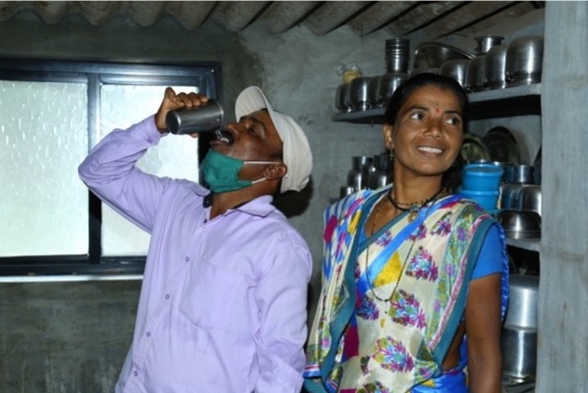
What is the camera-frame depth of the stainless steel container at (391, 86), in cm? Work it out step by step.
Edges: (404, 73), (380, 105)
Actual size across the line of sight ~ 18.0 cm
Apparent size = sqrt((404 - 380)**2 + (105 - 73)**2) = 40 px
Focal length ~ 820 px
Depth = focal length * actual size / apparent size = 820 * 18.0 / 40 = 369.0 cm
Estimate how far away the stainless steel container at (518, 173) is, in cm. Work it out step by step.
Edges: (503, 173), (533, 174)
Actual size across the line of sight ~ 10.0 cm
Apparent size = sqrt((533 - 503)**2 + (174 - 173)**2) = 30 px
Depth = focal length * actual size / apparent size = 820 * 10.0 / 30 = 273.3 cm
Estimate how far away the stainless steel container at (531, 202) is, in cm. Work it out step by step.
Edges: (539, 185), (539, 214)
Actual size across the line of sight ~ 8.9 cm
Apparent size = 214 - 185 = 29 px
Depth = focal length * actual size / apparent size = 820 * 8.9 / 29 = 251.7 cm
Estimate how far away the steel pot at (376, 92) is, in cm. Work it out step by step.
Edges: (374, 75), (375, 108)
Actual size across the line of sight ~ 14.7 cm
Apparent size = sqrt((375 - 374)**2 + (108 - 75)**2) = 33 px
Depth = focal length * actual size / apparent size = 820 * 14.7 / 33 = 365.3 cm
